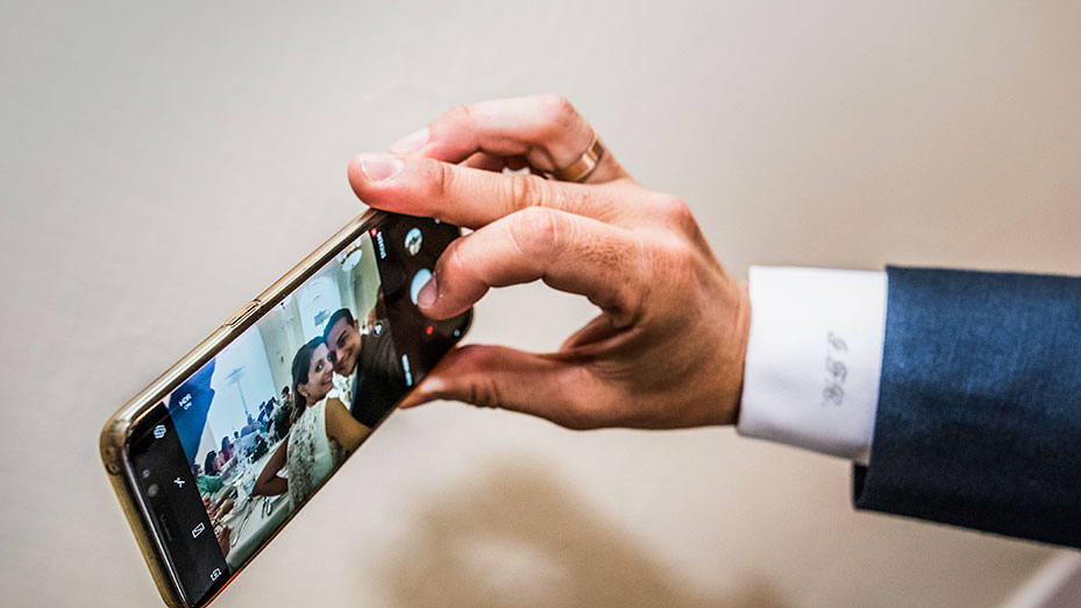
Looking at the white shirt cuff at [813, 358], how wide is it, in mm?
70 millimeters
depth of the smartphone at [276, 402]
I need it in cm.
35.2 centimeters
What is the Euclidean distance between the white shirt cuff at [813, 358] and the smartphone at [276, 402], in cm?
20.8 centimeters
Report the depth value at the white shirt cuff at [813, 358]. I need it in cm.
44.9 centimeters
